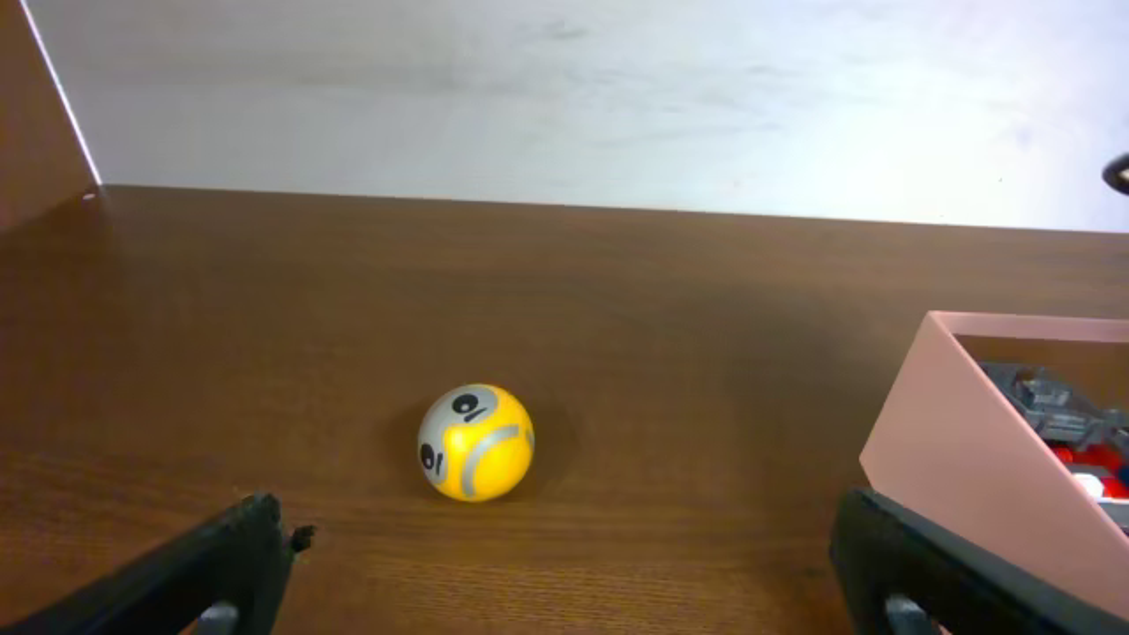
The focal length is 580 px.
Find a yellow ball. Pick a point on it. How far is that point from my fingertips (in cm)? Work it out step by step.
Where the fingertips would meet: pixel (561, 521), depth ≈ 9.5 cm
Yellow ball: pixel (475, 443), depth ≈ 27.3 cm
Forward = object depth - fingertip depth = 27.3 - 9.5 = 17.8 cm
Right of the fingertips ≈ -4.3 cm
Down from the fingertips ≈ 2.6 cm
Distance = √(forward² + right² + down²) = √(17.8² + (-4.3)² + 2.6²) = 18.5 cm
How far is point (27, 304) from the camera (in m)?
0.438
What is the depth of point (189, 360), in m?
0.387
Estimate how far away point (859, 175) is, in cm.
58.5
